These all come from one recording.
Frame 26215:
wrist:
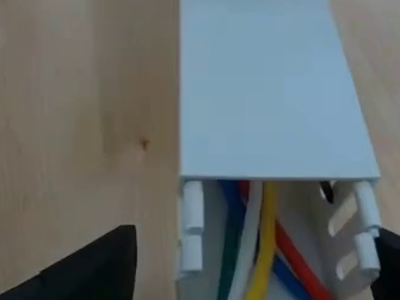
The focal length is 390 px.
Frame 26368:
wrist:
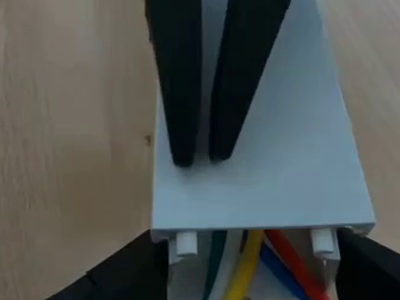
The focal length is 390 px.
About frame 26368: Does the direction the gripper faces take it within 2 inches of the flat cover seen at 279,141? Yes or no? yes
